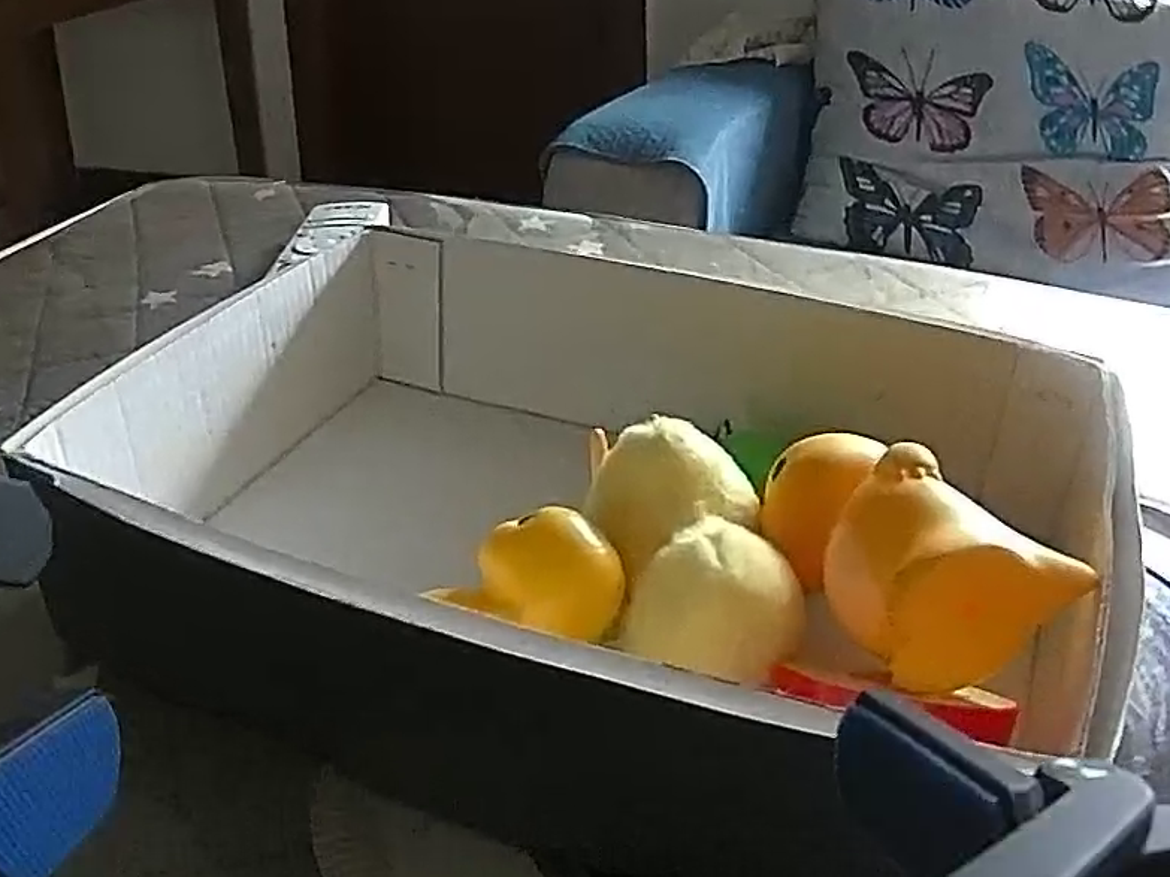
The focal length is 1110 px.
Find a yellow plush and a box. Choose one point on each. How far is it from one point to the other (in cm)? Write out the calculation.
Yellow plush: pixel (713, 605), depth ≈ 25.0 cm
Box: pixel (256, 498), depth ≈ 38.4 cm
Difference across the image ≈ 13.3 cm
Depth difference = 38.4 - 25.0 = 13.4 cm
Straight-line distance = sqrt(difference across the image^2 + depth difference^2) = sqrt(13.3^2 + 13.4^2) = 18.9 cm
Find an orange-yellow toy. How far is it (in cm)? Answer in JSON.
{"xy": [928, 578], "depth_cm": 21.8}
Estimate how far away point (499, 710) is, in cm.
22.6
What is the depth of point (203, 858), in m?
0.252
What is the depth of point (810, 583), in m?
0.265
